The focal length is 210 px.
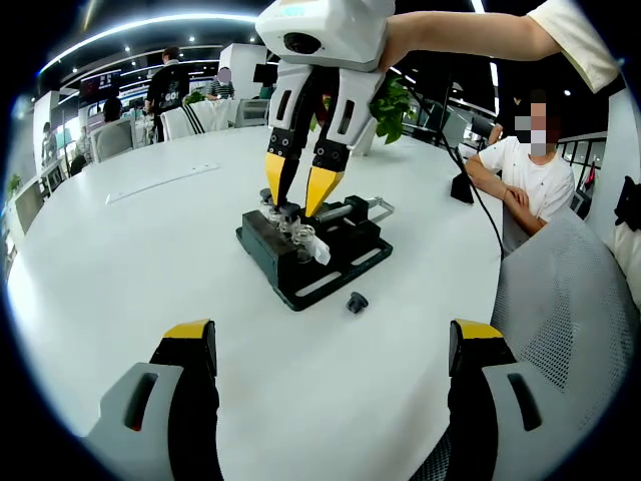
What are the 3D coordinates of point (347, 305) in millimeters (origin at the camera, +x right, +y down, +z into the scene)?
(17, 65, 181)

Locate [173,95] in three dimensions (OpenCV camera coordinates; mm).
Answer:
(-1654, -1470, 1457)

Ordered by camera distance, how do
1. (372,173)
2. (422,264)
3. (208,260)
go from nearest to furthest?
(208,260) < (422,264) < (372,173)

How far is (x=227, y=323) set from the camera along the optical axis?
0.15 metres

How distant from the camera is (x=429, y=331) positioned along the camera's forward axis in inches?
6.71

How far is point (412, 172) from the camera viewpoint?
628 mm

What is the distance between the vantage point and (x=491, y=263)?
27.6 centimetres

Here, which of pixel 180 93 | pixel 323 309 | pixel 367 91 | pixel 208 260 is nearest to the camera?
pixel 367 91

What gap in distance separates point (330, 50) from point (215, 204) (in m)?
0.29

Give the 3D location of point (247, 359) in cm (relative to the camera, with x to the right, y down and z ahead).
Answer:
(-6.0, 9.5, 13.1)

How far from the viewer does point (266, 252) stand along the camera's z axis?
18.1cm

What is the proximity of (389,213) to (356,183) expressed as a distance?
0.13 metres

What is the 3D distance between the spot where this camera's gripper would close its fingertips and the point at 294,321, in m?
0.06

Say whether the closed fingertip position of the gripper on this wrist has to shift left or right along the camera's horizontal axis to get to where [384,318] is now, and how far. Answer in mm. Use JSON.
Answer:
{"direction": "right", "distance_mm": 49}

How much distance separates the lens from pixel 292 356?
0.14 metres

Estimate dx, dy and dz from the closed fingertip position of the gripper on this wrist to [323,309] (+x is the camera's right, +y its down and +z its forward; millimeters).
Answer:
(-8, 10, 67)

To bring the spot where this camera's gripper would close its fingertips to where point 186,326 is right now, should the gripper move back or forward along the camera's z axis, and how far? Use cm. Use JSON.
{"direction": "back", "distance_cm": 3.3}

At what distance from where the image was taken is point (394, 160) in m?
0.71

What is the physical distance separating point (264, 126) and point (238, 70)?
14.820ft

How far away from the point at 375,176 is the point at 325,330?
43.7cm

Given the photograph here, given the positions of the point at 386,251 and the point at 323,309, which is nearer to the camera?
the point at 323,309

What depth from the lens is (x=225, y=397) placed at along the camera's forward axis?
101 mm

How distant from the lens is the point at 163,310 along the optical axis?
0.14 m

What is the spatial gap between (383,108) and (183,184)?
0.56m

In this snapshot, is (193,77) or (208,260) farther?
(193,77)

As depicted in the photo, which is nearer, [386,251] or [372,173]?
[386,251]

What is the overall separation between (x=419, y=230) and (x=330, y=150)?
0.23 metres
